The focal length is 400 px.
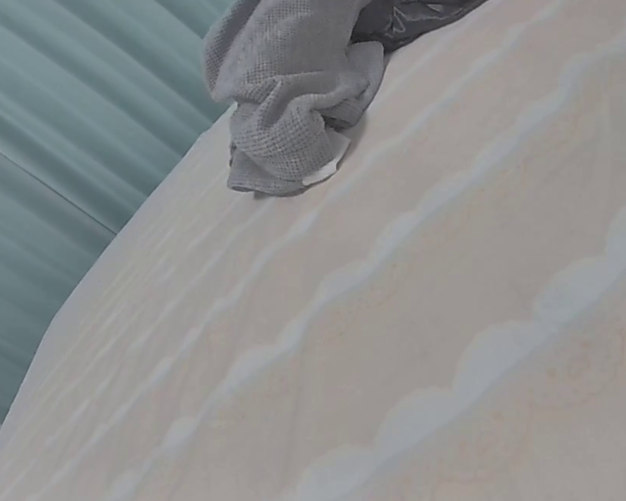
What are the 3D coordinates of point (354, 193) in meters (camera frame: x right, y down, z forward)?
(0.022, -0.031, 0.222)

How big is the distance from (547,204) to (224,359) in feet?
0.519

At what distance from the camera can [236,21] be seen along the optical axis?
328mm

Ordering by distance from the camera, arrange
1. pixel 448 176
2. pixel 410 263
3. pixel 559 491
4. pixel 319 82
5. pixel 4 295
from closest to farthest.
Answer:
pixel 559 491
pixel 410 263
pixel 448 176
pixel 319 82
pixel 4 295

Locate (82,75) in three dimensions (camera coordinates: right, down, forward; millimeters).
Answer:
(-777, -663, 1274)

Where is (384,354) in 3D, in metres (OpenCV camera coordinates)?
(0.024, 0.033, 0.129)

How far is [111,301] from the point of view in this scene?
54.9cm

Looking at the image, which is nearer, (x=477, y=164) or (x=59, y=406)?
(x=477, y=164)

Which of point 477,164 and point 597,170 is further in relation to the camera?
point 477,164

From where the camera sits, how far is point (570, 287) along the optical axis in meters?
0.101

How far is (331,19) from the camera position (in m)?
0.312

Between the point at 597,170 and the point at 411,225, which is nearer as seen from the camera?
the point at 597,170

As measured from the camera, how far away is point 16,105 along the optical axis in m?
1.245

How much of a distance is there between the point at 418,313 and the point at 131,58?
4.945 feet

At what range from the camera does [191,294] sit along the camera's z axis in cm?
29.6

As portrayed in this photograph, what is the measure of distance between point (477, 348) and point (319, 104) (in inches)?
7.71

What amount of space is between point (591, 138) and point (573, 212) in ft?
0.121

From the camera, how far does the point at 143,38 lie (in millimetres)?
1275

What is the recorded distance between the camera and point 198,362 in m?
0.214

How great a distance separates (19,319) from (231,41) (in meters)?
1.945

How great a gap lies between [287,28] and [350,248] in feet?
0.637

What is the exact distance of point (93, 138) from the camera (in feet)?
4.523

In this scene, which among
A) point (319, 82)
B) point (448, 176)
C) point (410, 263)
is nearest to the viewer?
point (410, 263)
